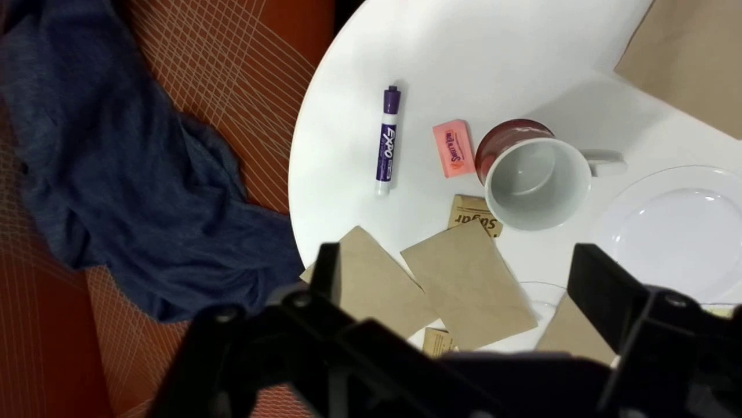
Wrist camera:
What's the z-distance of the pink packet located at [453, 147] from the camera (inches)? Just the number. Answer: 18.2
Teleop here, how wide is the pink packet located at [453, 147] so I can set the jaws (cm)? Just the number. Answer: 3.5
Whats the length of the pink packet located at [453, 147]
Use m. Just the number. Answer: 0.061
